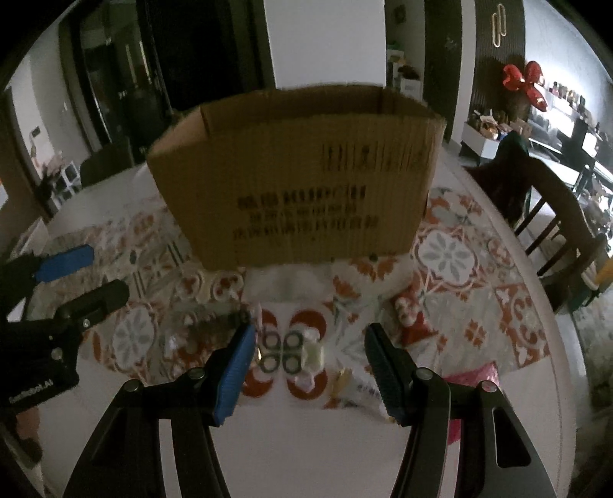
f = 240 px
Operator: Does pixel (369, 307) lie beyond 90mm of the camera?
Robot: Yes.
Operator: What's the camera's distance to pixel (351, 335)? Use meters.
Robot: Approx. 0.196m.
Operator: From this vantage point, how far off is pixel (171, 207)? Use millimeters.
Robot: Approx. 176mm.
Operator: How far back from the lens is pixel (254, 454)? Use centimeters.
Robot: Approx. 13.6cm.
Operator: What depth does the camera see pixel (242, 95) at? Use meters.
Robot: Approx. 0.219m.
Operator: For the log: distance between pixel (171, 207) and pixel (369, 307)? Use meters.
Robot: Approx. 0.200m.
